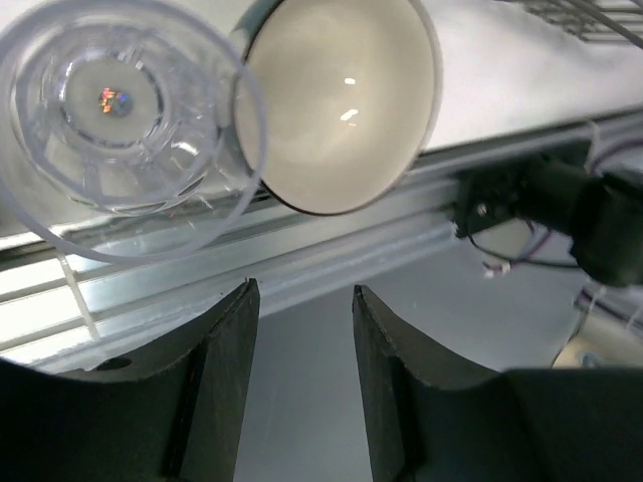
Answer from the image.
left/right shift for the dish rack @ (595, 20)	Right: 236 millimeters
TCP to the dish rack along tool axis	279 millimeters
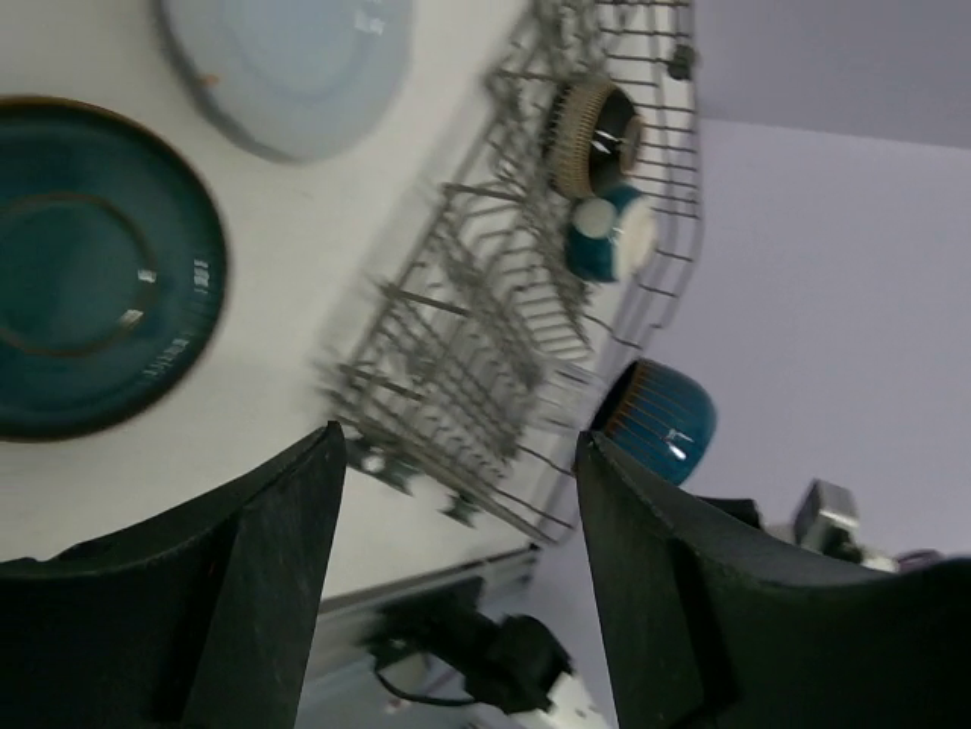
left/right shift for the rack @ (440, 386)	Left: 34 millimeters
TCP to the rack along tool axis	237 millimeters
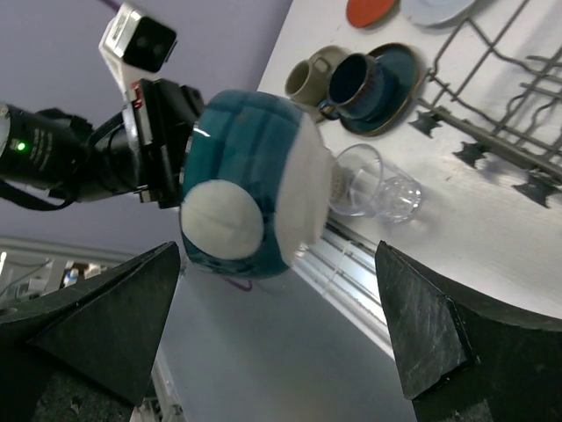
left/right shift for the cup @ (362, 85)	Right: 98 millimeters
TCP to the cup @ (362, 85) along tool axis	324 millimeters
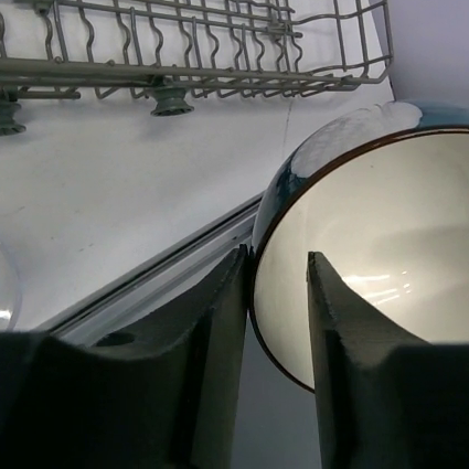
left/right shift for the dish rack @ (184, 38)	Left: 97 millimeters
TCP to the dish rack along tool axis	280 millimeters
